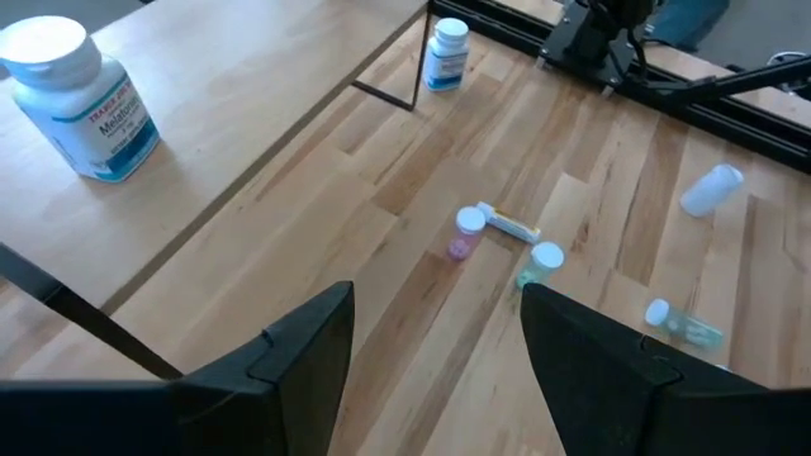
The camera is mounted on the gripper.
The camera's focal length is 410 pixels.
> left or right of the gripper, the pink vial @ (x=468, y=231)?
right
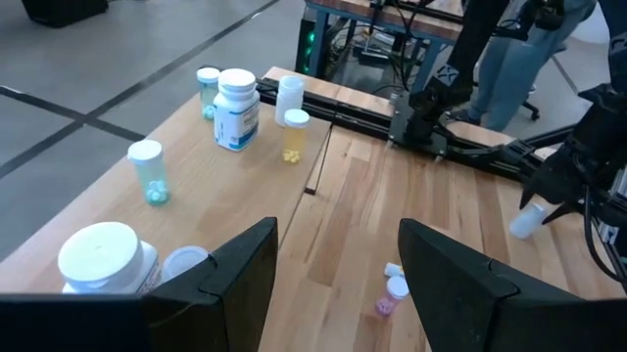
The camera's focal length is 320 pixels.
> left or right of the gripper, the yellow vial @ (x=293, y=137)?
left
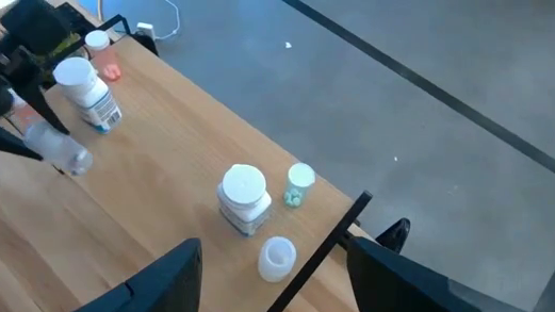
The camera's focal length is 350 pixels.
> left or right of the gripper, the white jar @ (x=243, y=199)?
left
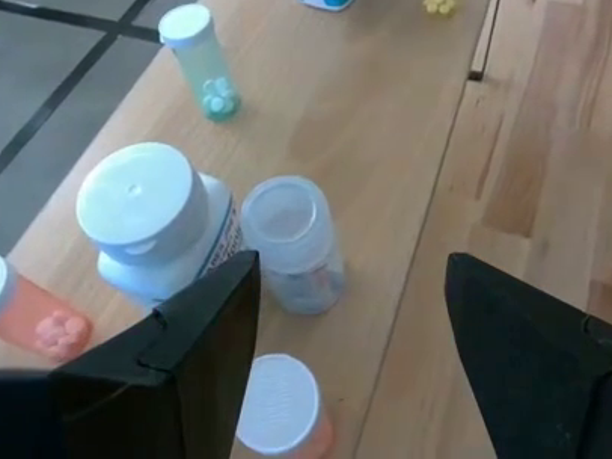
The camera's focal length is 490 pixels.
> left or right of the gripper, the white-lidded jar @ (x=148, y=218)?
left
